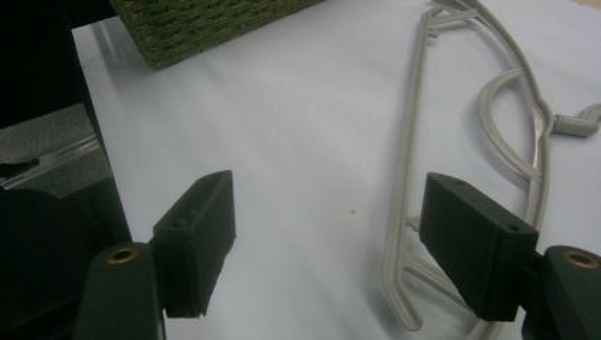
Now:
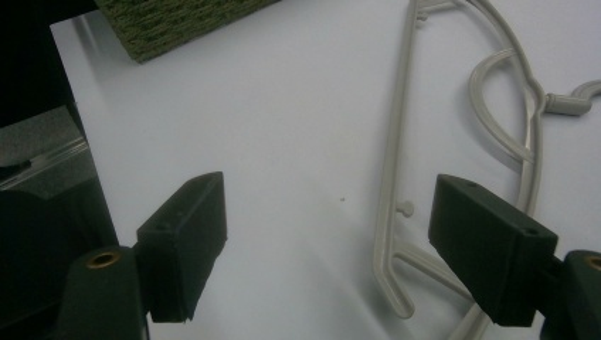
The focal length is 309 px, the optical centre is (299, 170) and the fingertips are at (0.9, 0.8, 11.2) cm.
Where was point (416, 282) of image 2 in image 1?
[424, 296]
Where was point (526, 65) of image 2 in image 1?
[534, 86]
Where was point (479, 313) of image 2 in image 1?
[486, 328]
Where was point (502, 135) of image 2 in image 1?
[510, 153]
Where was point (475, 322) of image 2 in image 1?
[482, 336]
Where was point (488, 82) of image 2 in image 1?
[497, 101]
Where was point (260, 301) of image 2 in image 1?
[268, 308]
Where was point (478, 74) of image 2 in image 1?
[487, 92]
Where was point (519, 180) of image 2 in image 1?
[526, 199]
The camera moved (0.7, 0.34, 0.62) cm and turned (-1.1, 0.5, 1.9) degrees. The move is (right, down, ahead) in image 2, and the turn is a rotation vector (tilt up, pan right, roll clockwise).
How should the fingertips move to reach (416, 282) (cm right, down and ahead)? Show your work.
Match in image 1: (424, 296)
Lens distortion: small
Corrected for the turn = (424, 296) rotated by (1.1, -0.5, -1.9) degrees = (424, 285)
Parallax in x = 424 - 416 = 8 px, too small to triangulate
Depth ~ 16.8 cm
Right of the camera = (x - centre x) * depth / focal length = (416 - 299) * 16.8 / 309 = 6.4 cm
Down from the camera = (y - centre y) * depth / focal length = (282 - 170) * 16.8 / 309 = 6.1 cm
From the fingertips = (right, down, depth) - fingertips = (6.4, 6.1, 16.8) - (0.9, 0.8, 11.2) = (5.5, 5.3, 5.6) cm
Would the fingertips close on that exact spot? no
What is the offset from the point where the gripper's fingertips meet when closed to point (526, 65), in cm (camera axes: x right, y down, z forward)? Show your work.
Match in image 1: (534, 86)
Lens distortion: small
Corrected for the turn = (534, 86) rotated by (1.1, -0.5, -1.9) degrees = (528, 72)
Parallax in y = 72 - 65 = 7 px, too small to triangulate
Depth ~ 23.9 cm
Right of the camera ~ 17.8 cm
Down from the camera ~ -8.2 cm
From the fingertips = (right, down, depth) - fingertips = (17.8, -8.2, 23.9) - (0.9, 0.8, 11.2) = (16.9, -9.0, 12.7) cm
Would the fingertips close on that exact spot? no
